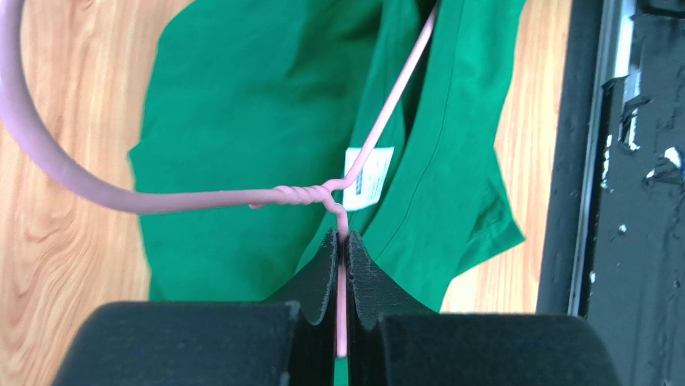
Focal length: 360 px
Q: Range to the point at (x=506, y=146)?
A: 10.7 inches
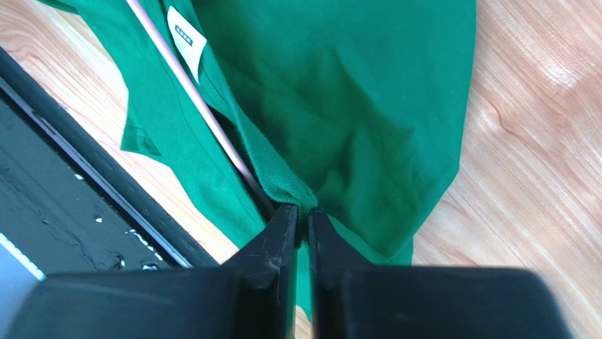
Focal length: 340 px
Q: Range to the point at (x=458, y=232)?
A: 10.2 inches
